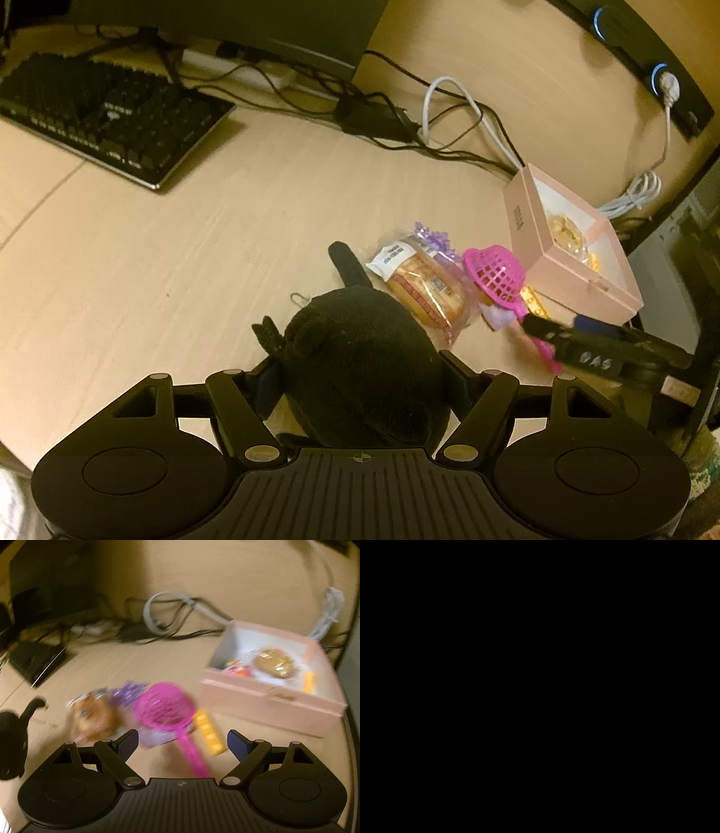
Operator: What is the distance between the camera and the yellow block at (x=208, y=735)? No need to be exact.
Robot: Approximately 205 millimeters.
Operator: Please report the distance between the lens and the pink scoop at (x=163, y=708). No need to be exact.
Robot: Approximately 214 millimeters.
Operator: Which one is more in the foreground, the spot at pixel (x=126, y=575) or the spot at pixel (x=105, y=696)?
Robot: The spot at pixel (x=105, y=696).
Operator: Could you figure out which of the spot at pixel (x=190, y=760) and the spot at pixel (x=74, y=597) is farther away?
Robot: The spot at pixel (x=74, y=597).
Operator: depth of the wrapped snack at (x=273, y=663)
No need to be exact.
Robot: Approximately 268 millimeters.
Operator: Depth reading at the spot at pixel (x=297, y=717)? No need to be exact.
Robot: Approximately 182 millimeters.
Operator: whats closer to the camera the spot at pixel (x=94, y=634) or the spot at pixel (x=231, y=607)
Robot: The spot at pixel (x=231, y=607).
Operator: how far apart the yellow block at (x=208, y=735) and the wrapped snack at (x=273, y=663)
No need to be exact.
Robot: Approximately 180 millimeters.
